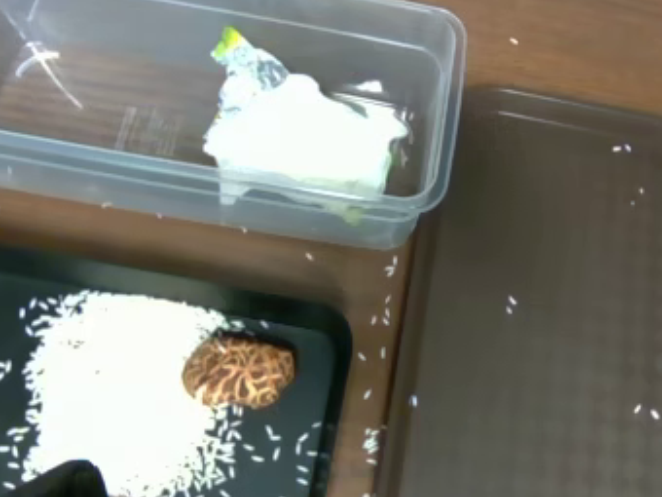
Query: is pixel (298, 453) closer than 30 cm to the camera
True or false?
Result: False
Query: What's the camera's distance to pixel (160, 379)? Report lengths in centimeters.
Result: 39.2
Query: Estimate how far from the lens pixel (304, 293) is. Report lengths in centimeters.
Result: 41.3
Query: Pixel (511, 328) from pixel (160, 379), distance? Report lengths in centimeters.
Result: 22.0
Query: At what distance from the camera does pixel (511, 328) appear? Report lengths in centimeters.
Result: 40.0
